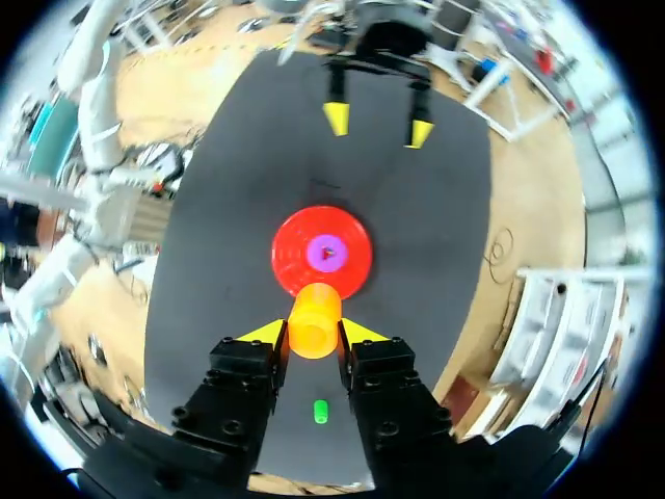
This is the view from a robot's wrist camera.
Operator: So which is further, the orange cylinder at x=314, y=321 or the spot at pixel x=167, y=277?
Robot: spot at pixel x=167, y=277
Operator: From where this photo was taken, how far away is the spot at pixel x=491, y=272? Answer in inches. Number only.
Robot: 44.2
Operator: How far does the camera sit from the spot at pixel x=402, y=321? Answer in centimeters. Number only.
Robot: 38.3
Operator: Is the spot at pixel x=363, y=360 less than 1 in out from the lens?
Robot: No.
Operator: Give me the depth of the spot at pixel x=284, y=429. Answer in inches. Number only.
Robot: 14.5
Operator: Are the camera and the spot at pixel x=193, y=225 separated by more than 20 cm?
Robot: Yes.
